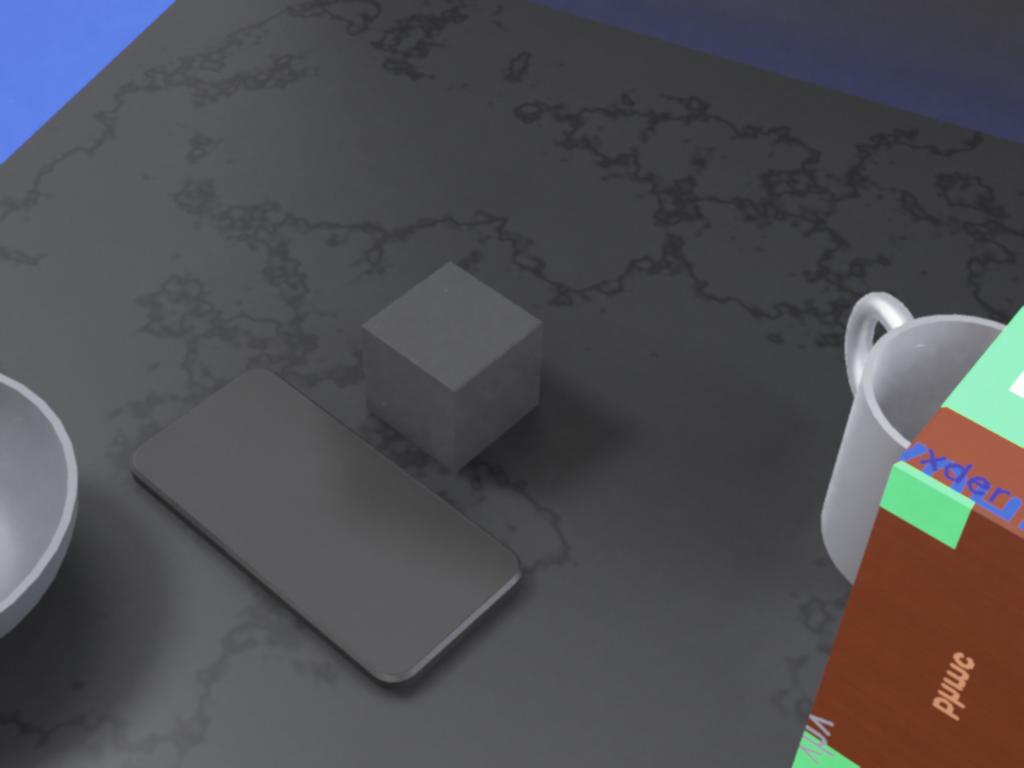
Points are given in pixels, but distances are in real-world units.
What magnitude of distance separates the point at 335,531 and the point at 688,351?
167 millimetres

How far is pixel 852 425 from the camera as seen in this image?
1.718 feet

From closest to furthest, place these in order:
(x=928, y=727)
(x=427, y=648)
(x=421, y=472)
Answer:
(x=928, y=727), (x=427, y=648), (x=421, y=472)

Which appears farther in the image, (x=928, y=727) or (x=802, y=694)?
(x=802, y=694)

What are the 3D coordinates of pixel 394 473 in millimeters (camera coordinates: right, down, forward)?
(-43, 33, 570)

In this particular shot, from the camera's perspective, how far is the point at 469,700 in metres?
0.517

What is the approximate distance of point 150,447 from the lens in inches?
22.64

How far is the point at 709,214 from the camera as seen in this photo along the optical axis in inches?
26.87

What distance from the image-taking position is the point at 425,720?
51.1cm

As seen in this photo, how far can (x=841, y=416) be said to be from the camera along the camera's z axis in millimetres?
606

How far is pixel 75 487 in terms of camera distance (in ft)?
1.693

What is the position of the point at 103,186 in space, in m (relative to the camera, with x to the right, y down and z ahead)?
(-0.180, -0.087, 0.684)

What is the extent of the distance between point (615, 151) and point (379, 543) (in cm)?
24.8

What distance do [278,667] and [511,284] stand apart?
20.3cm

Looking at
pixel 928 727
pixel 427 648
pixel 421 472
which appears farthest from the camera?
pixel 421 472

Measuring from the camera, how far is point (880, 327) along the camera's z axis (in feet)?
2.096

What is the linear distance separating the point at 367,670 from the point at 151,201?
26.3cm

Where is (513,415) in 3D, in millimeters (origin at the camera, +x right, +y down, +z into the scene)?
(1, 12, 593)

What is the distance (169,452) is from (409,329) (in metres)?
0.101

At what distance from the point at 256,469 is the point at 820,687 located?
323 mm

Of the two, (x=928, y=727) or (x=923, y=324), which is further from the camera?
(x=923, y=324)

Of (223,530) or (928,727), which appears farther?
(223,530)

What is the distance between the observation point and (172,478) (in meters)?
0.566
